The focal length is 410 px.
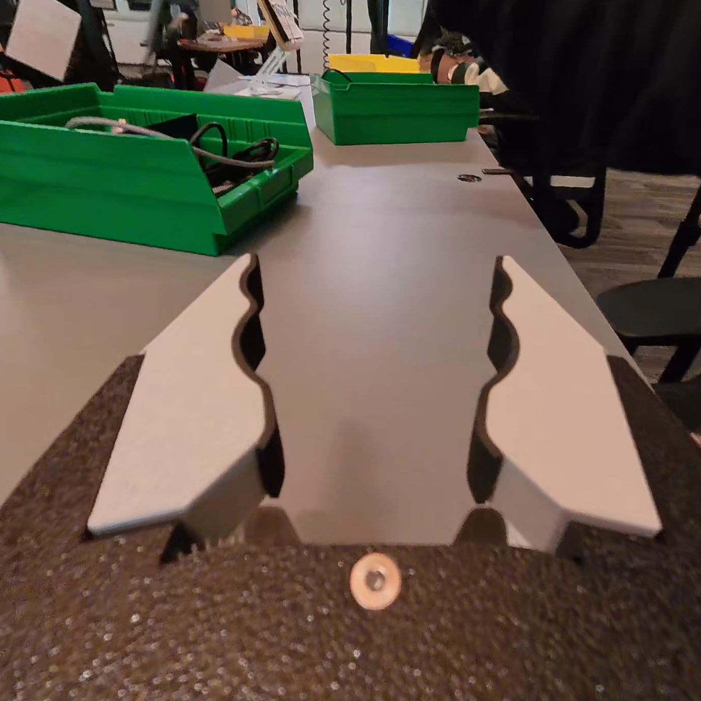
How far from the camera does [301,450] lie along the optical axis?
8.50 inches

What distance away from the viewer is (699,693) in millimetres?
44

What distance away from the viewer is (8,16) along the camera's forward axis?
283.3cm

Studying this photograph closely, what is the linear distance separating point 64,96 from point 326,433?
52.9 centimetres

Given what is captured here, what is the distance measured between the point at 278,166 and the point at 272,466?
1.319 ft

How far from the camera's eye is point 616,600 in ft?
0.166

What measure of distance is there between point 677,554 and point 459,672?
36 mm

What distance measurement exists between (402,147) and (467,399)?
23.33 inches

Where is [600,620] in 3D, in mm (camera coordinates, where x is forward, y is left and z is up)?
(49, -29, -30)

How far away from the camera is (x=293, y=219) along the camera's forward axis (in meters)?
0.437

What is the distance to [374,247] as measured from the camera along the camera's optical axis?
387mm

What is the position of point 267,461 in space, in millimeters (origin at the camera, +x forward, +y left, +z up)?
(75, 14, -19)

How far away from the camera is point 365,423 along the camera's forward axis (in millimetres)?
228

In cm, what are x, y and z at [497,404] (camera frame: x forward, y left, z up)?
(7.8, -2.8, -1.0)

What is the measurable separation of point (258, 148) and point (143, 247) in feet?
0.489

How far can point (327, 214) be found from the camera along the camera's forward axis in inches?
17.69

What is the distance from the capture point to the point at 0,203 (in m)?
0.396
